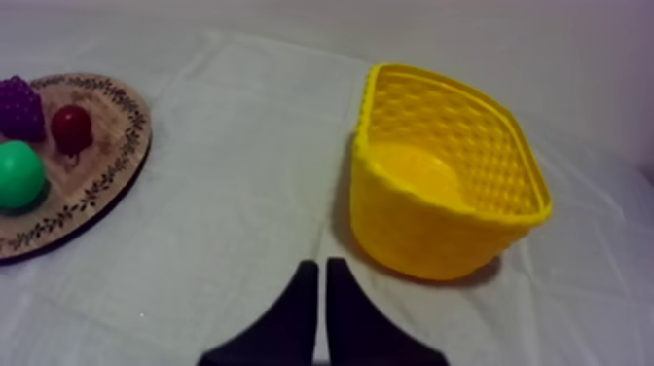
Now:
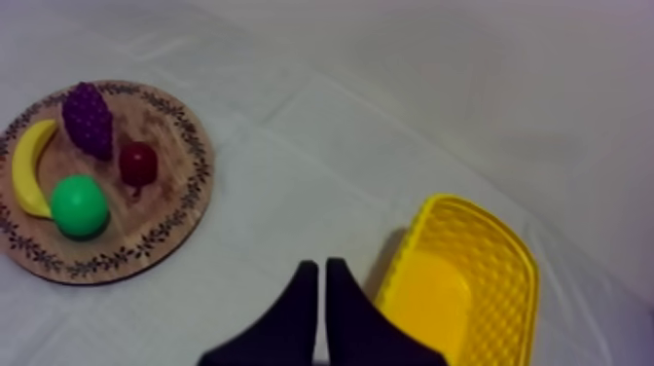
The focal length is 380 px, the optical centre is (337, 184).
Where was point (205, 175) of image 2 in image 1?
[142, 123]
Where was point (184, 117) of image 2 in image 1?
[112, 86]
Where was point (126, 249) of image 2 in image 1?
[69, 207]
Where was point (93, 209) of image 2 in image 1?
[28, 167]
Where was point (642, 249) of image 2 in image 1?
[609, 108]
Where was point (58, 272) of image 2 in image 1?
[1, 249]
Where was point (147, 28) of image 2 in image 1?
[62, 36]
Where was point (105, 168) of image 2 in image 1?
[41, 148]
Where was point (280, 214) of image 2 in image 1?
[227, 140]
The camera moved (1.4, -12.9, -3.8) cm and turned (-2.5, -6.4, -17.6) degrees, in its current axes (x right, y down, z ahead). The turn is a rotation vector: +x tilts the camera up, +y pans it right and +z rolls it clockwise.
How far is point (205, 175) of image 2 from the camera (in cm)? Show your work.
In image 1: (142, 123)
Lens distortion: too large to triangulate
Depth by eye ~ 42.8 cm
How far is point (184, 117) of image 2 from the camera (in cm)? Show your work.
In image 1: (112, 86)
Lens distortion: too large to triangulate
Depth by eye ~ 46.8 cm
